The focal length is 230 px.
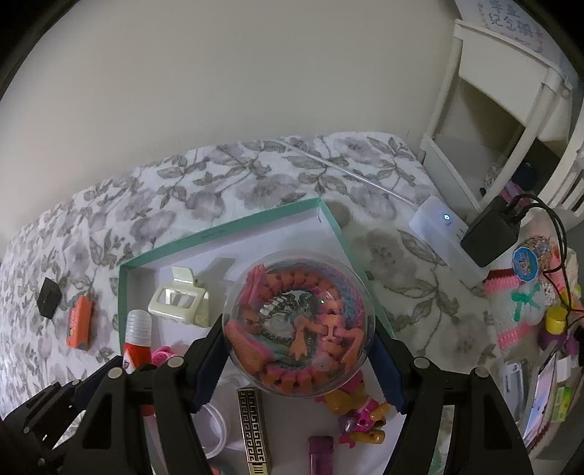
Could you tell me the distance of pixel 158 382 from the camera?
0.199 feet

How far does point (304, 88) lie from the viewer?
28.5cm

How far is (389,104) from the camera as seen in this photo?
315 mm

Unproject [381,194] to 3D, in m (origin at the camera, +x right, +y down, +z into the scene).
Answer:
(0.114, -0.085, 0.277)

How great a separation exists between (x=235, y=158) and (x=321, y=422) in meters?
0.352

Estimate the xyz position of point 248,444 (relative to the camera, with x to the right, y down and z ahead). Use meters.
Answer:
(-0.037, 0.144, 0.127)

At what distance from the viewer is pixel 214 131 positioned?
0.323m

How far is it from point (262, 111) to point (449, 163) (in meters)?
0.344

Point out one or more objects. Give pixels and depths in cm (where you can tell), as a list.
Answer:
- white power strip (444, 234): 21.5 cm
- purple lighter (320, 457)
- gold-and-black patterned tube (254, 428): 13.4 cm
- clear plastic ball (298, 322)
- black adapter (491, 234)

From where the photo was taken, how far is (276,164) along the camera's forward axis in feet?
0.997

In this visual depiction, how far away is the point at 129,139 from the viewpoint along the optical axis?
284 millimetres

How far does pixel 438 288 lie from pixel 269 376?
21.3 cm

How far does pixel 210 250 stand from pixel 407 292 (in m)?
0.214

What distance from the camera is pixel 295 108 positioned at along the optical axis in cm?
31.4

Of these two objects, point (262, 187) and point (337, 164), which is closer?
point (262, 187)

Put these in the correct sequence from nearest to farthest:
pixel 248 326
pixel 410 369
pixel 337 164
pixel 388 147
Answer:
1. pixel 410 369
2. pixel 248 326
3. pixel 337 164
4. pixel 388 147

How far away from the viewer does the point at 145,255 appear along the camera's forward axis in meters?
0.202

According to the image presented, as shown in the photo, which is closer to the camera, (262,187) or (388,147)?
(262,187)
